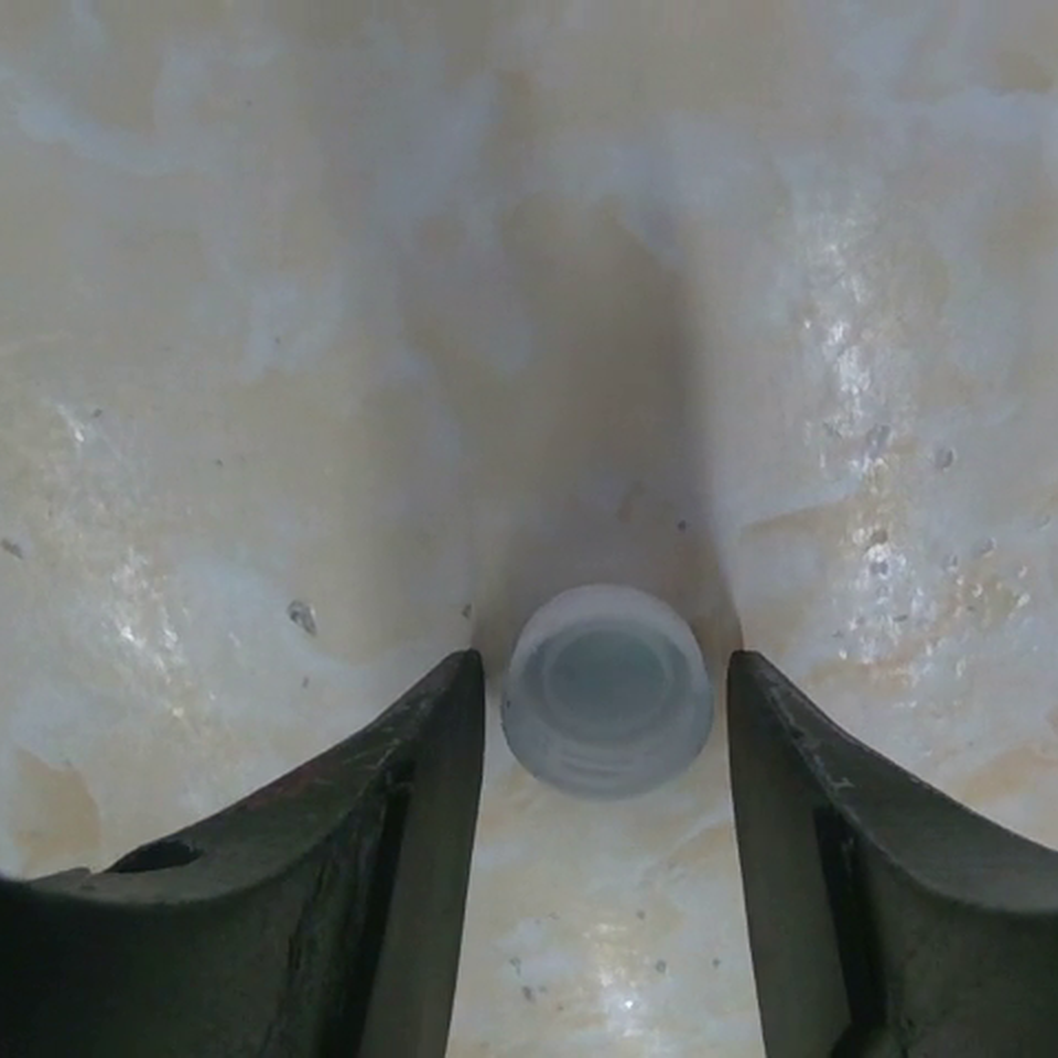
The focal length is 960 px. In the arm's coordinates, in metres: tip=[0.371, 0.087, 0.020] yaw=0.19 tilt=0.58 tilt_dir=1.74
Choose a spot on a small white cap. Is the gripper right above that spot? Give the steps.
Small white cap: pixel (607, 695)
Going straight down, the gripper lands at: (605, 667)
Error right in the image ≈ -0.001 m
Error up in the image ≈ -0.003 m
Image right, in the arm's axes = (cos(yaw), sin(yaw)) = (cos(0.19), sin(0.19)) = (0.982, 0.189)
Image up, in the arm's axes = (-sin(yaw), cos(yaw)) = (-0.189, 0.982)
Move = error right × image right + error up × image up = -0.001 × (0.982, 0.189) + (-0.003) × (-0.189, 0.982) = (0.000, -0.003) m
New position = tip + move = (0.371, 0.087) + (0.000, -0.003) = (0.371, 0.084) m
Distance to move = √(0.000² + (-0.003)²) = 0.003 m
Lined up (within 0.02 m)? 0.003 < 0.02, so yes
